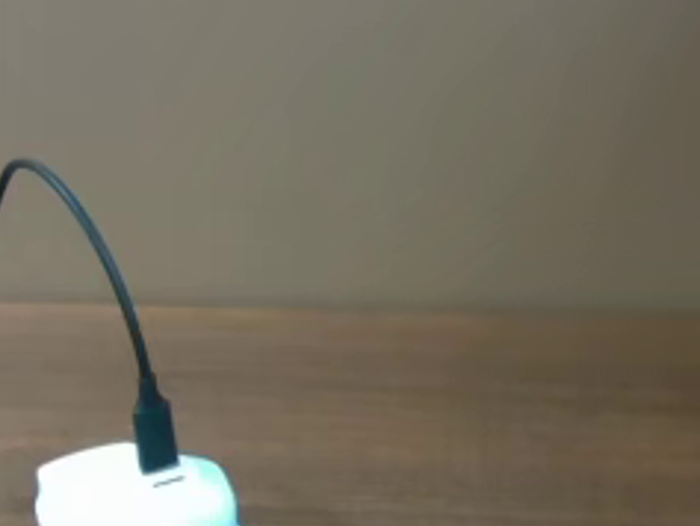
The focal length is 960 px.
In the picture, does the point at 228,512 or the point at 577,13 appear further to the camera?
the point at 577,13

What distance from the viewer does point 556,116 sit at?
59.8 cm

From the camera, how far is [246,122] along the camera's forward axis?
591 mm

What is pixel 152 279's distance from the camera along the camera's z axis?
24.77 inches

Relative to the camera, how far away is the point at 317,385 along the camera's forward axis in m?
0.533

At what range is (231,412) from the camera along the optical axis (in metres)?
0.501

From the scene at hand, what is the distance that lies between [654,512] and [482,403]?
0.117 m

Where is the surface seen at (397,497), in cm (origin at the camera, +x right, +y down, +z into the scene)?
(2.2, 10.9, 43.8)

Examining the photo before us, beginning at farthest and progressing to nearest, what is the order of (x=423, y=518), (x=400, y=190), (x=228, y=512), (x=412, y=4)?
(x=400, y=190)
(x=412, y=4)
(x=423, y=518)
(x=228, y=512)

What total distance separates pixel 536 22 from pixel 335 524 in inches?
12.67

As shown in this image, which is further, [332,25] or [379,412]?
[332,25]

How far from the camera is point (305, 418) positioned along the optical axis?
1.643 ft

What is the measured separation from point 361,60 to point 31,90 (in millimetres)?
199

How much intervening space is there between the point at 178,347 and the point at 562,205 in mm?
258

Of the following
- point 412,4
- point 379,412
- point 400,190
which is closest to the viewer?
point 379,412

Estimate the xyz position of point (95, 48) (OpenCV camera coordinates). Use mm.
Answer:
(-150, -125, 569)

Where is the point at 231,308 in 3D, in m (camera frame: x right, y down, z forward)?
(-0.079, 0.031, 0.634)

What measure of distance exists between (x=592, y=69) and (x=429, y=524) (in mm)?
305

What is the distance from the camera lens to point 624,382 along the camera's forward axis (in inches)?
21.73

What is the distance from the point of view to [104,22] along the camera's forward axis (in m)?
0.565

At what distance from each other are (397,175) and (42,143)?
220 millimetres

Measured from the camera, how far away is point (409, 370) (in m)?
0.557
